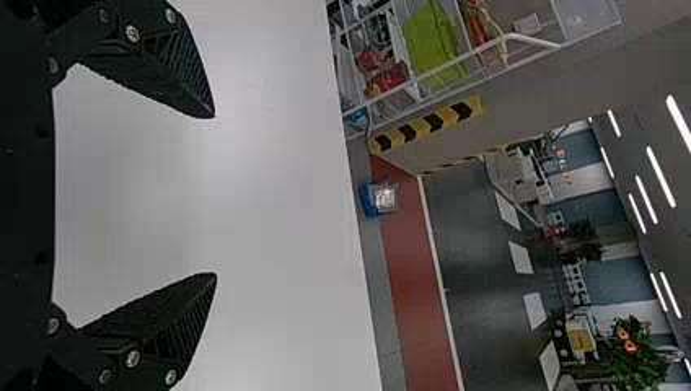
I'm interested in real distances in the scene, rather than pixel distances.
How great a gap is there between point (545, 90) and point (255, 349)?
2264mm

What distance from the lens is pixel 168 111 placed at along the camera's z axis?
0.32 metres

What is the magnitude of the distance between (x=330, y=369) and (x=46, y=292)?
1.141 ft

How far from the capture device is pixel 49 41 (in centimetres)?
10.6

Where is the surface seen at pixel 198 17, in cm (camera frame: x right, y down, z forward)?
(-16.8, -19.5, 38.7)

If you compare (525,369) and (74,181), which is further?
(525,369)

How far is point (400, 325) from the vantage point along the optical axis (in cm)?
239.0

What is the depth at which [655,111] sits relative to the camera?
571.7cm

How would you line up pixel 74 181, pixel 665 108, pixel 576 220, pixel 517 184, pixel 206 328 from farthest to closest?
pixel 576 220
pixel 517 184
pixel 665 108
pixel 206 328
pixel 74 181

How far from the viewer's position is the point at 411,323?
2533mm

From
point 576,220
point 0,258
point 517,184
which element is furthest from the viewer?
point 576,220

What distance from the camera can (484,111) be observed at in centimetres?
222.9

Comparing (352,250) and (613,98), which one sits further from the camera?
(613,98)

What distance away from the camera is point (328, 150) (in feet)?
1.75

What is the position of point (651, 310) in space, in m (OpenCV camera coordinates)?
(9.867, 3.827, 11.528)

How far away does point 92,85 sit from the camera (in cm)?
27.3

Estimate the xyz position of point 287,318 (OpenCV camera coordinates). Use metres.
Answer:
(-0.066, 0.130, 0.370)

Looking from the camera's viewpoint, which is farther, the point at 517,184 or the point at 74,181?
the point at 517,184

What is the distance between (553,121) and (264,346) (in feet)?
8.86

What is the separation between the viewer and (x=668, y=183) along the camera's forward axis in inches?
252.28

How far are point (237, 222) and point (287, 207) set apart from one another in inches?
3.12

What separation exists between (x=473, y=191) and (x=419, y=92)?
3346 mm

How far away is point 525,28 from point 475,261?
287.5 cm
